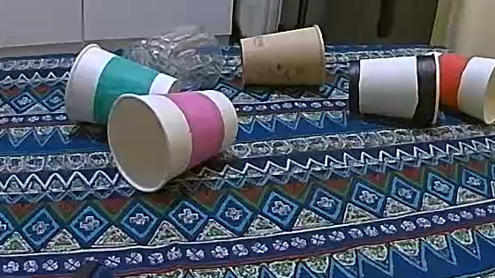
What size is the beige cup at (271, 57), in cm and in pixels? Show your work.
Real span ≈ 9.1 cm
Edges: (241, 59), (325, 54)
Span in pixels = sqrt((325 - 241)^2 + (59 - 54)^2) = 84 px
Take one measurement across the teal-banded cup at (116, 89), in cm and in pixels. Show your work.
Real span ≈ 6.3 cm
Edges: (102, 124), (130, 60)
Span in pixels = sqrt((130 - 102)^2 + (124 - 60)^2) = 70 px
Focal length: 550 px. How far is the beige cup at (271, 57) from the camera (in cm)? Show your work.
Depth = focal length * real span / span in pixels = 550 * 9.1 / 84 = 59.6 cm
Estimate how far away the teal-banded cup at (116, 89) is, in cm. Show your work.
Depth = focal length * real span / span in pixels = 550 * 6.3 / 70 = 49.5 cm
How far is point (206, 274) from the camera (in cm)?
34.3
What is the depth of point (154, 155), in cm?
39.5
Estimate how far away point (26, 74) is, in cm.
56.5
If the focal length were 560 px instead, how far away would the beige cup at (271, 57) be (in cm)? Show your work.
Depth = focal length * real span / span in pixels = 560 * 9.1 / 84 = 60.7 cm
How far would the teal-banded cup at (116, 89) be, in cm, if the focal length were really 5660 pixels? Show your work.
Depth = focal length * real span / span in pixels = 5660 * 6.3 / 70 = 509.4 cm
